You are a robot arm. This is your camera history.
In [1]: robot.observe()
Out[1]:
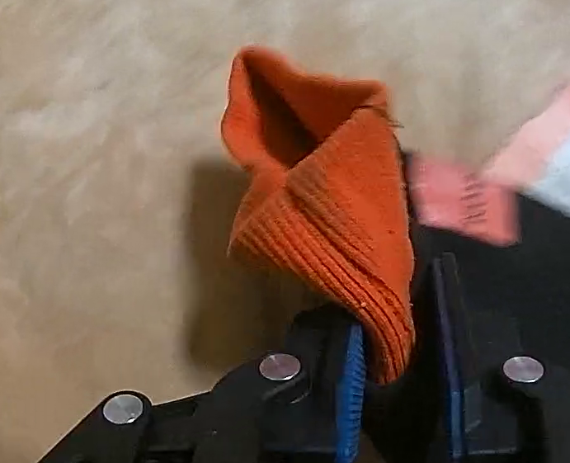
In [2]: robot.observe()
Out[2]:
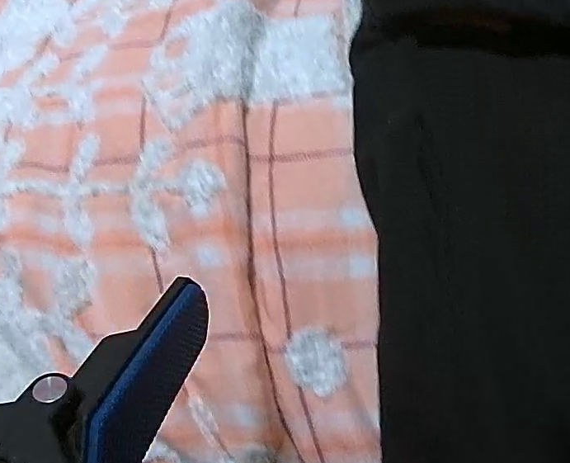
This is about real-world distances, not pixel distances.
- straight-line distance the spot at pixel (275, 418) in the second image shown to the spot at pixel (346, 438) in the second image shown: 25 mm
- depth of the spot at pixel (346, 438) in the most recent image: 167 mm
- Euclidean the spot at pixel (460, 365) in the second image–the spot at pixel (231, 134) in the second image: 121 mm
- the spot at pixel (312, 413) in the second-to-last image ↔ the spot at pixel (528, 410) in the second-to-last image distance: 32 mm
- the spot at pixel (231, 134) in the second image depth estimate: 199 mm
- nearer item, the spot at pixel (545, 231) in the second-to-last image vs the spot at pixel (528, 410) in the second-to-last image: the spot at pixel (528, 410) in the second-to-last image
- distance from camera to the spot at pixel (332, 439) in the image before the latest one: 68 mm
